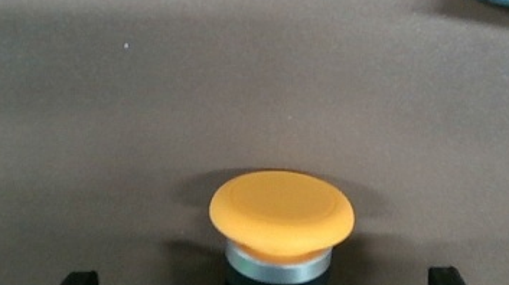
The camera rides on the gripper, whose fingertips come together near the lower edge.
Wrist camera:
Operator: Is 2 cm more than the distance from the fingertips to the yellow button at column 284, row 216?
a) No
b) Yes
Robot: a) No
